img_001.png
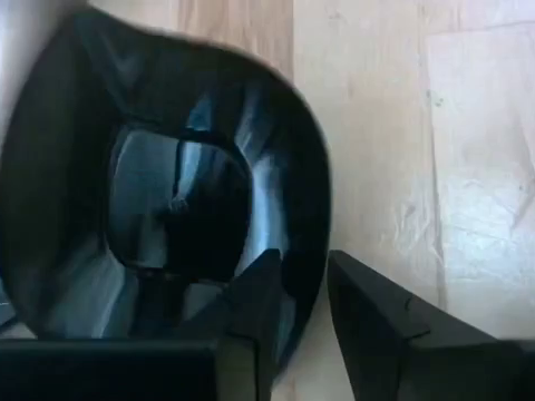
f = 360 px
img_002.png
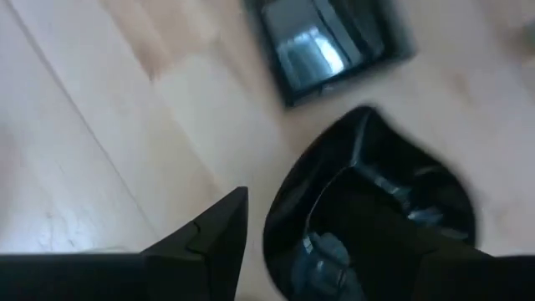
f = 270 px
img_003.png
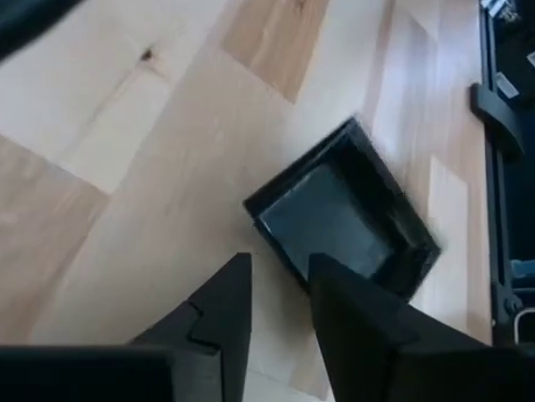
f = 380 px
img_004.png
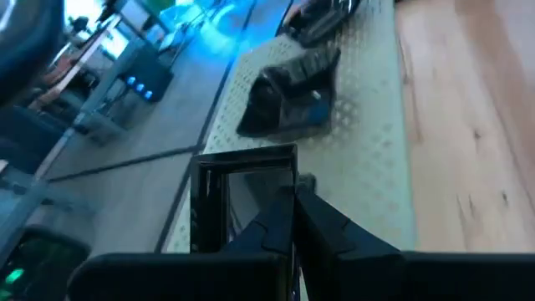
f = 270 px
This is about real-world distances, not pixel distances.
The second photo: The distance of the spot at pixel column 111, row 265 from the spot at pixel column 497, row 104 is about 16.2 cm.
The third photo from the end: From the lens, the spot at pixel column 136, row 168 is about 14.7 cm away.
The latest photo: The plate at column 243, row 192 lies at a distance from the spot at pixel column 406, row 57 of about 40.3 cm.
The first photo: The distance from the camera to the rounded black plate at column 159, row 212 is 11.8 cm.
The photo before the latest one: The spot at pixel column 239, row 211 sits 12.3 cm from the camera.
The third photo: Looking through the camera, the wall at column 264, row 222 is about 11.8 cm away.
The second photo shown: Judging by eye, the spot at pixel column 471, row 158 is 12.8 cm from the camera.
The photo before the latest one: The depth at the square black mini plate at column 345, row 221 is 13.5 cm.
